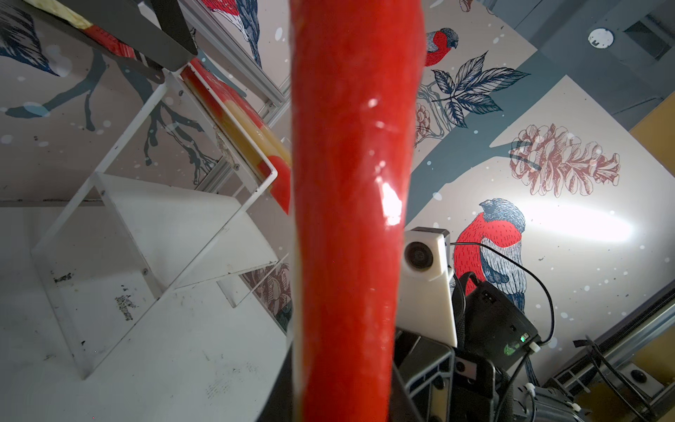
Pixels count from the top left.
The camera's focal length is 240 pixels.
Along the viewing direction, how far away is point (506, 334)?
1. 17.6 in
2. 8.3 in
2
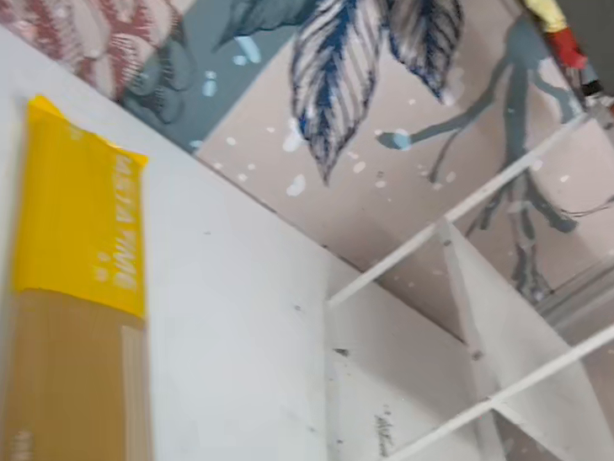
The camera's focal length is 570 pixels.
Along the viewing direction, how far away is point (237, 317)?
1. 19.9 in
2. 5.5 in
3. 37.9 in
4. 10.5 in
1
